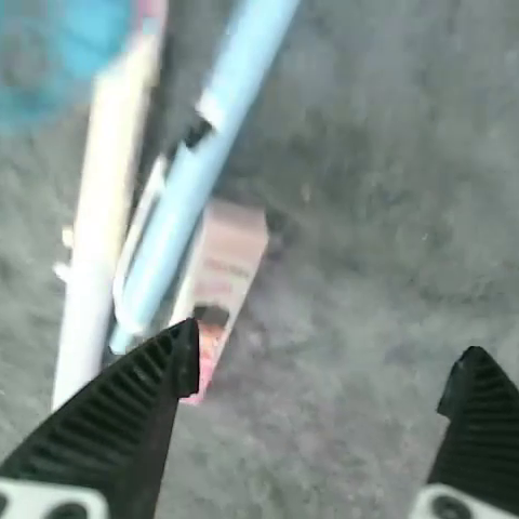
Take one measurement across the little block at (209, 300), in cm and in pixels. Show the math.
Real size ≈ 1.7 cm
Edge pixels: (179, 289), (239, 312)
Size in the image = √((239 - 179)² + (312 - 289)²) = 64 px
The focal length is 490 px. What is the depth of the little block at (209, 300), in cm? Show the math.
Depth = focal length · real size / size in the image = 490 · 1.7 / 64 = 13.0 cm
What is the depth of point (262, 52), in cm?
10.6
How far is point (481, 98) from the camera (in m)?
0.12
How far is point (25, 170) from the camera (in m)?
0.13
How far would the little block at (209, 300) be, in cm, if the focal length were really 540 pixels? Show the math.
Depth = focal length · real size / size in the image = 540 · 1.7 / 64 = 14.3 cm
